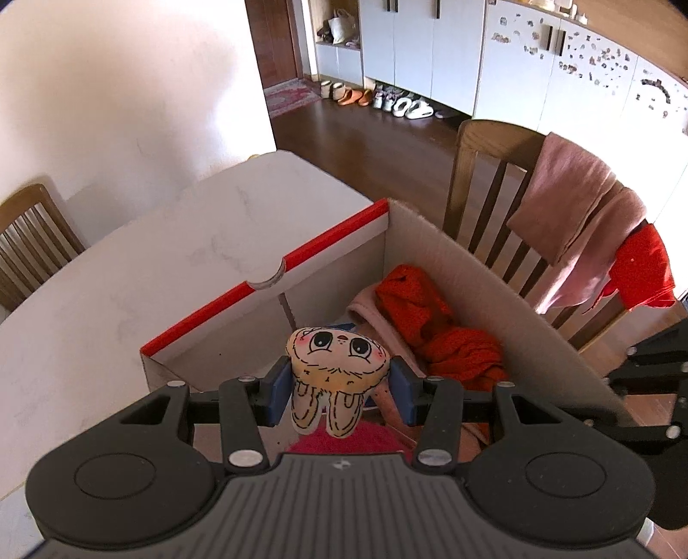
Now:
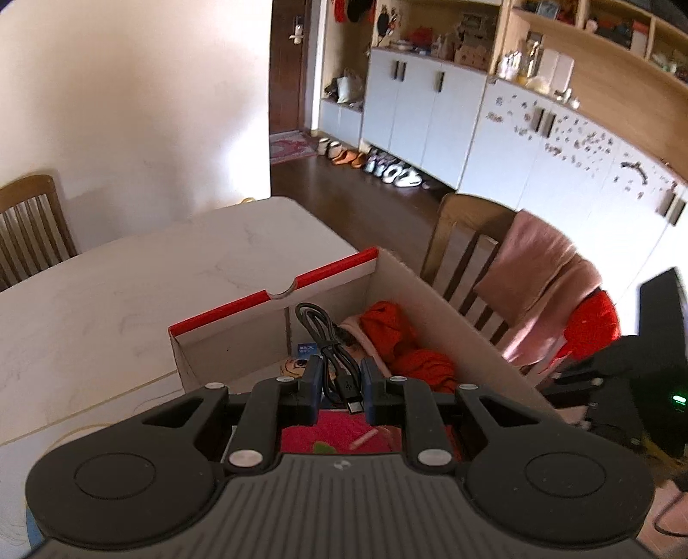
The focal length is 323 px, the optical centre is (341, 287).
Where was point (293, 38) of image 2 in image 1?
out of view
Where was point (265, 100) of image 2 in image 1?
[252, 53]
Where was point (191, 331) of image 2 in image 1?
[168, 346]
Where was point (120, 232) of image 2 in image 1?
[126, 218]
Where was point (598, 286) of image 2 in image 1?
[644, 219]
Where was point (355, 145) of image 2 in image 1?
[359, 83]
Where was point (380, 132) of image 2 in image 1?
[382, 67]
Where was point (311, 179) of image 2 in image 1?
[320, 123]
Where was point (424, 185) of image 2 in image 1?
[437, 115]
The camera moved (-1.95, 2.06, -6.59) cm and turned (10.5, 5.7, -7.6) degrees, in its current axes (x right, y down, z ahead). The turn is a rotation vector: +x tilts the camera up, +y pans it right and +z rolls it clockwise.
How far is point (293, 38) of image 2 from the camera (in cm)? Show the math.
In image 1: out of view, so can't triangulate
Depth ≈ 227.1 cm
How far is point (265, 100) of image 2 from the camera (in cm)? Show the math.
In image 1: (252, 53)
Lens distortion: too large to triangulate
Depth ≈ 108.9 cm
